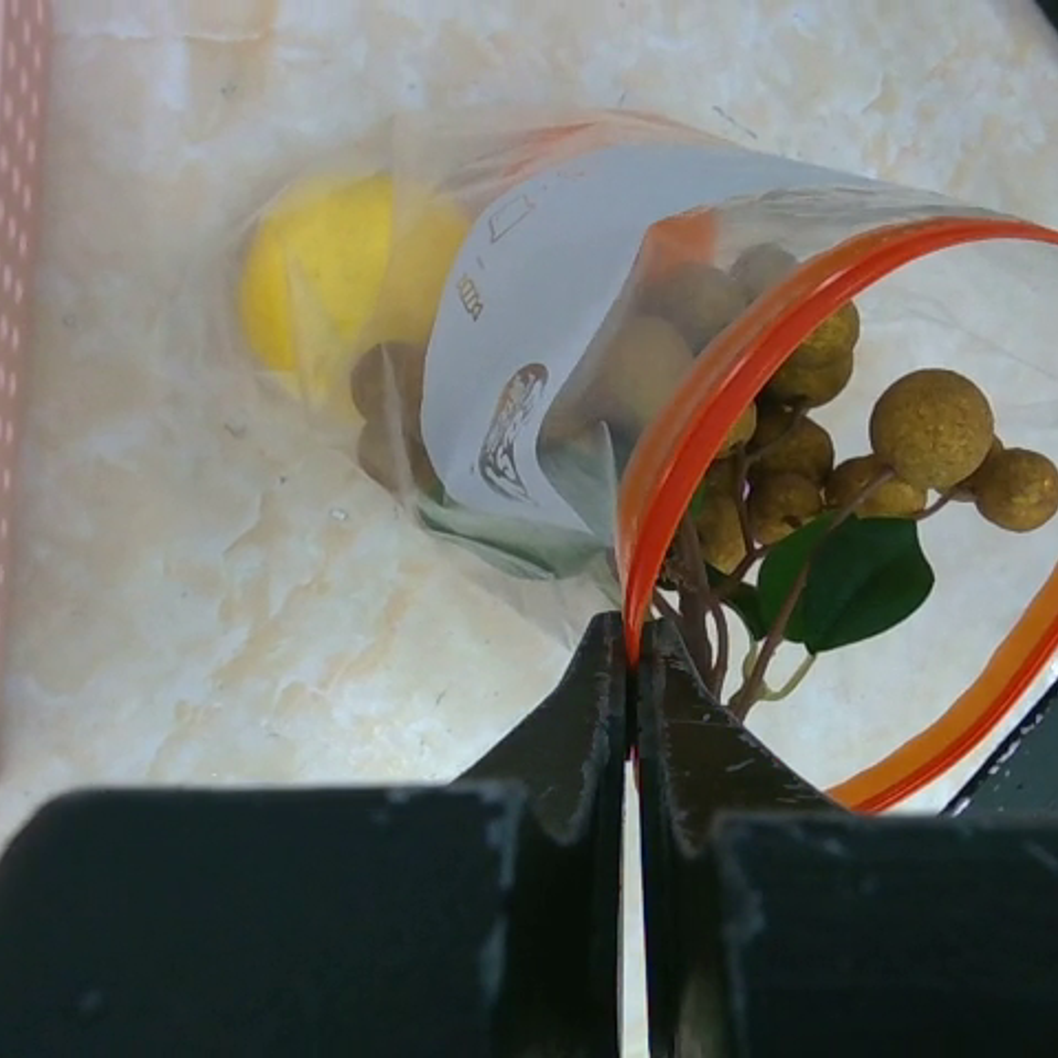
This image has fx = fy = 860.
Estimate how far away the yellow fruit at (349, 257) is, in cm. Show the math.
Real size ≈ 8.8 cm
Opposite edges: (300, 395), (379, 176)
Size in pixels = √((379 − 300)² + (395 − 176)²) = 233 px
Distance from the camera = focal length × real size ÷ size in pixels = 860 × 8.8 ÷ 233 = 32.5 cm
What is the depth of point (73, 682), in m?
0.29
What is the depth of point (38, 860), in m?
0.03
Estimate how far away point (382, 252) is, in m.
0.30
